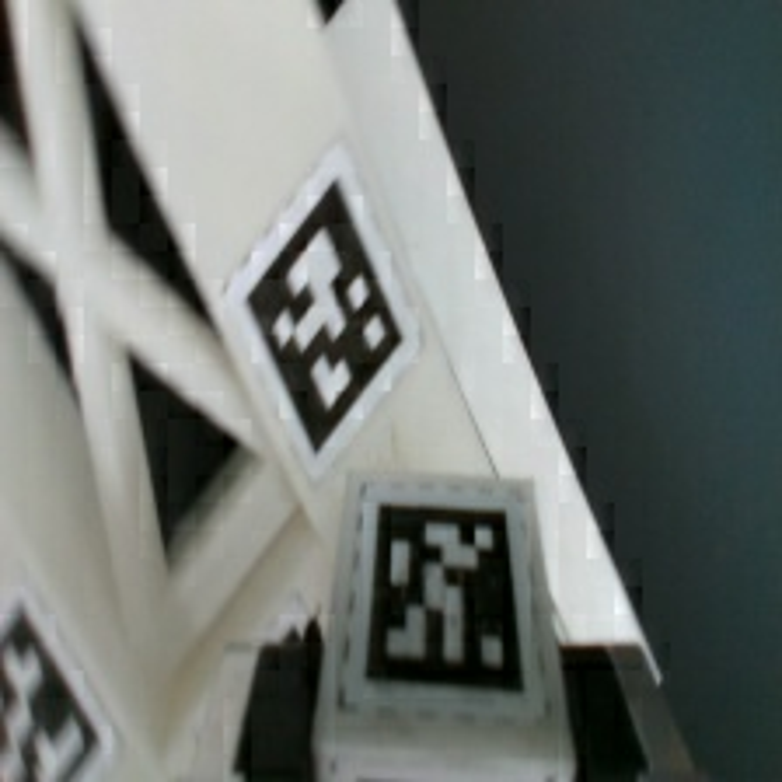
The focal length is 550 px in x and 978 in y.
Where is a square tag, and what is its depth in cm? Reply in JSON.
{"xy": [326, 322], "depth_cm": 10.8}
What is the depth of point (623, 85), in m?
0.195
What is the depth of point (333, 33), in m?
0.158
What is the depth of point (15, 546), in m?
0.109
